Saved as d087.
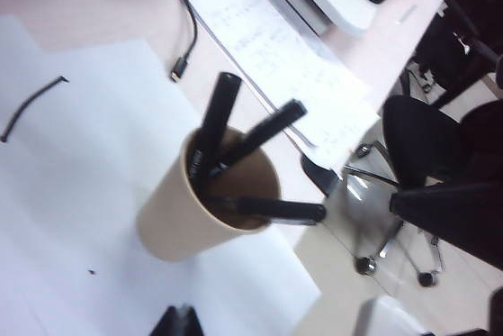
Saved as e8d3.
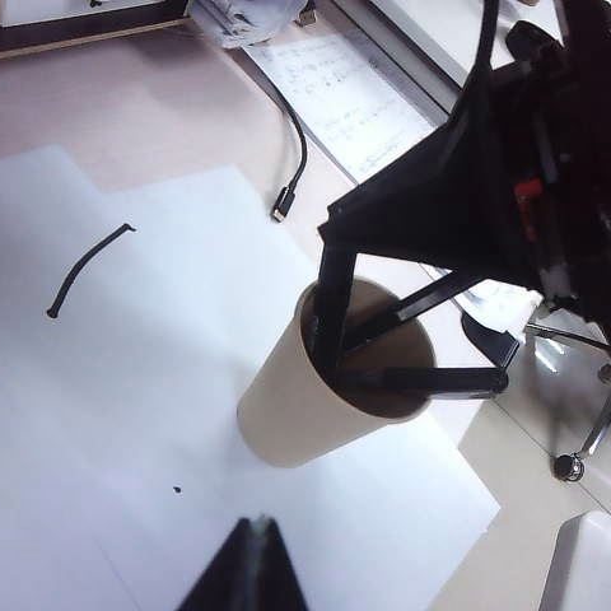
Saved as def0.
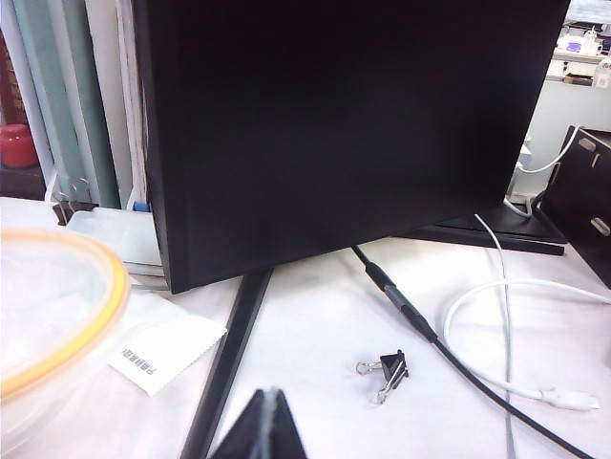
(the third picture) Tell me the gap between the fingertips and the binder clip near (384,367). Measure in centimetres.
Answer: 22.3 centimetres
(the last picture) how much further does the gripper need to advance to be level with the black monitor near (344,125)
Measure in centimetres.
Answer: 24.4 centimetres
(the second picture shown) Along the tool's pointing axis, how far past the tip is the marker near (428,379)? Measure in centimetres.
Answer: 13.9 centimetres
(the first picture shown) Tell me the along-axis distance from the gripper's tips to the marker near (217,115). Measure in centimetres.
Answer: 15.8 centimetres
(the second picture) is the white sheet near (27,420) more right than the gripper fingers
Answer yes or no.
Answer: no
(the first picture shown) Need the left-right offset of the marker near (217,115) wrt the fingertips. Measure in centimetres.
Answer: right by 0.5 centimetres
